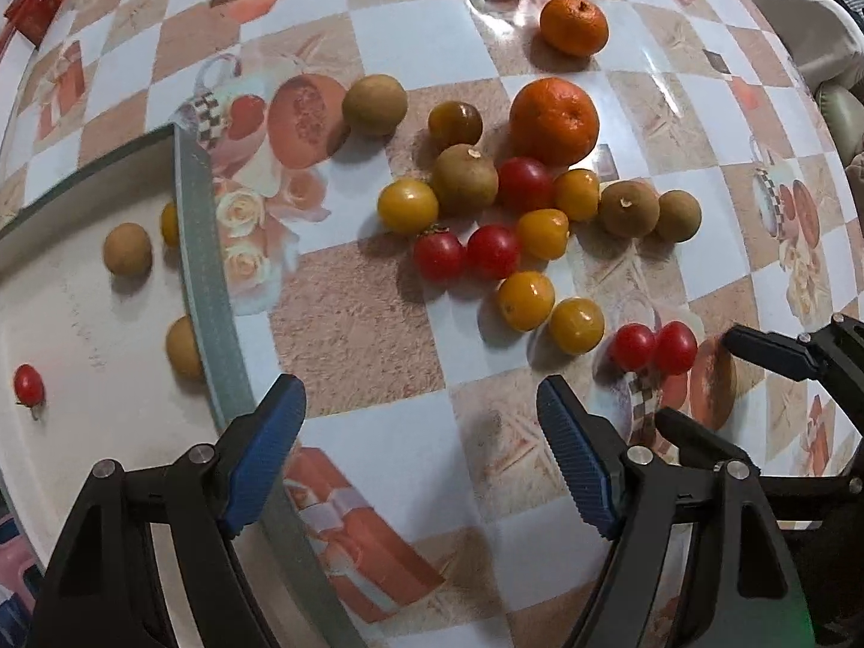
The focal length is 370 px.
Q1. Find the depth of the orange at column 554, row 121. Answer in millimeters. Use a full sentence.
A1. The orange at column 554, row 121 has a depth from the camera of 125 millimeters.

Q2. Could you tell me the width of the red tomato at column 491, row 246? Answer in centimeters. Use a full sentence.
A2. From the image, the width of the red tomato at column 491, row 246 is estimated at 2.0 centimeters.

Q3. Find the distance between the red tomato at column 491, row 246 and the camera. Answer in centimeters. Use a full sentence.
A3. From where the picture was taken, the red tomato at column 491, row 246 is about 13.0 centimeters away.

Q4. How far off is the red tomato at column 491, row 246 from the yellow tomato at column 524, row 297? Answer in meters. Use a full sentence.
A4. The estimated distance from the red tomato at column 491, row 246 to the yellow tomato at column 524, row 297 is 0.022 meters.

